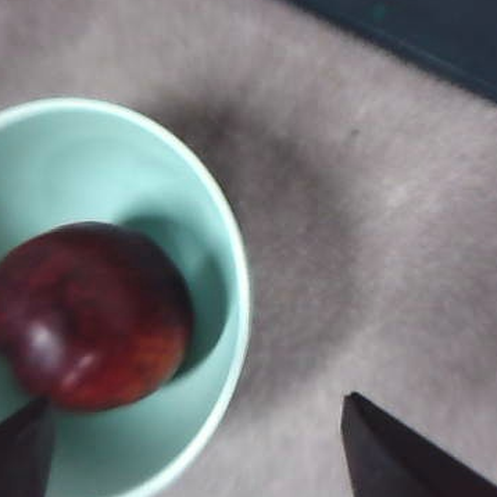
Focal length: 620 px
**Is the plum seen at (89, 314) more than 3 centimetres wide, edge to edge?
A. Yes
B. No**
A. Yes

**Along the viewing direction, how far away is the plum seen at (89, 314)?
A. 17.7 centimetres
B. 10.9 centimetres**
A. 17.7 centimetres

